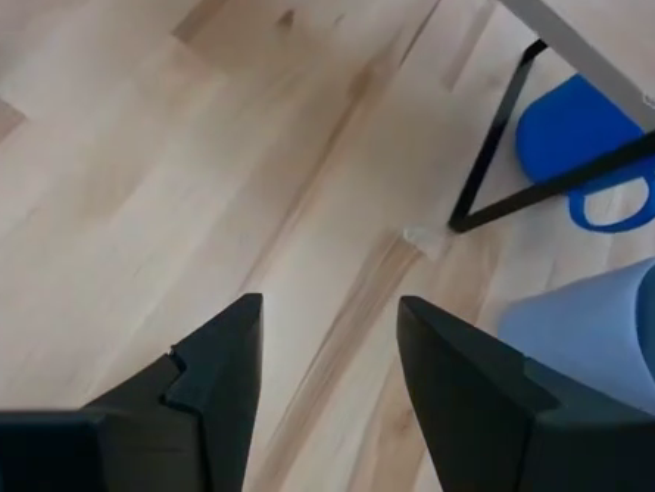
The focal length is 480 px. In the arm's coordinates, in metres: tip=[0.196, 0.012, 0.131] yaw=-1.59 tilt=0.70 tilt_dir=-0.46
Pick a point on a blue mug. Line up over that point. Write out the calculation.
Blue mug: pixel (574, 125)
Going straight down, the gripper lands at: (211, 343)
Gap right in the picture ≈ 0.217 m
Gap up in the picture ≈ 0.134 m
Picture right, in the arm's axes = (cos(yaw), sin(yaw)) = (cos(-1.59), sin(-1.59)) = (-0.019, -1.000)
Picture up, in the arm's axes = (-sin(yaw), cos(yaw)) = (1.000, -0.019)
Move = gap right × picture right + gap up × picture up = 0.217 × (-0.019, -1.000) + 0.134 × (1.000, -0.019) = (0.130, -0.220) m
New position = tip + move = (0.196, 0.012) + (0.130, -0.220) = (0.326, -0.208) m
Distance to move = √(0.130² + (-0.220)²) = 0.256 m
Lined up before the move (within 0.02 m)? 0.256 ≥ 0.02, so no
